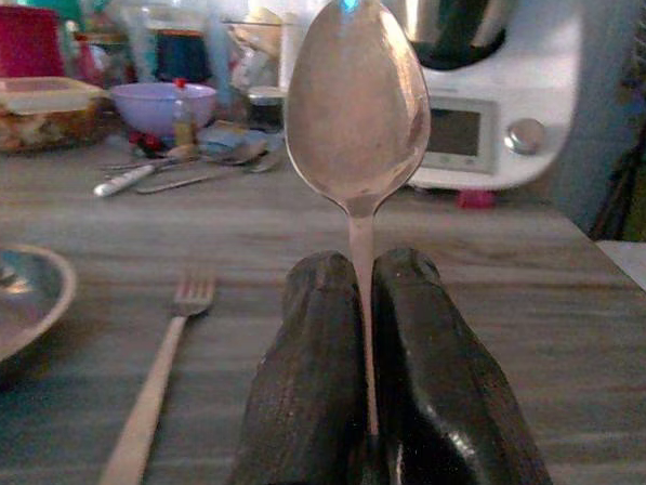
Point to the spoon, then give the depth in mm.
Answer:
(357, 109), 122 mm

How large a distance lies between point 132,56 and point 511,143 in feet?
1.907

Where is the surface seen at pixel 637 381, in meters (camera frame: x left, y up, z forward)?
(-0.162, -0.072, 0.223)

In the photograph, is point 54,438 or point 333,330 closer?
point 333,330

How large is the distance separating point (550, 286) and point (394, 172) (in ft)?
0.792

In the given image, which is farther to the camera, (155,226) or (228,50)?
(228,50)

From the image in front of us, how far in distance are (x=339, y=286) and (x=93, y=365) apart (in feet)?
0.610

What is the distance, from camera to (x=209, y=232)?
1.161 feet

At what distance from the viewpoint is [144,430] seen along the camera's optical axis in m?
0.180

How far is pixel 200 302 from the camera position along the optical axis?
263 millimetres

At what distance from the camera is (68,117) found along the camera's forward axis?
1.660 feet

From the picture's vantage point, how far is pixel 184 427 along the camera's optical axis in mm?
186

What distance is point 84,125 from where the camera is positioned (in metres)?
0.527

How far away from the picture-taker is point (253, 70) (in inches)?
25.35

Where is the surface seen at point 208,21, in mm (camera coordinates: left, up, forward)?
(174, 336, 665)

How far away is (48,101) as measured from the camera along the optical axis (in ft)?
1.583

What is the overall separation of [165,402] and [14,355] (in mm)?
65

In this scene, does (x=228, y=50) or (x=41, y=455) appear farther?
(x=228, y=50)
